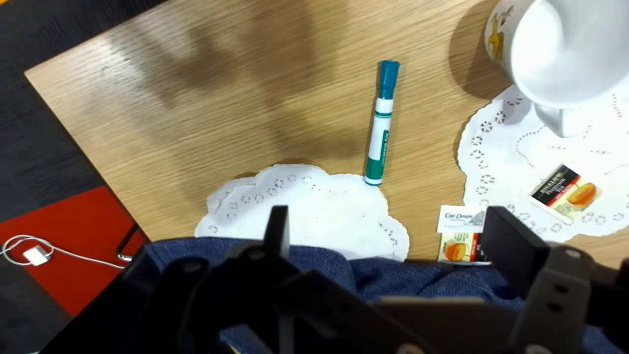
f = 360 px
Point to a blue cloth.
[417, 277]
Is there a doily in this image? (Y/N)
Y
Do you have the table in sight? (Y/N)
Y
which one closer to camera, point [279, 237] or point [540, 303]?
point [540, 303]
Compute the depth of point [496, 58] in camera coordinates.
about 29.7 cm
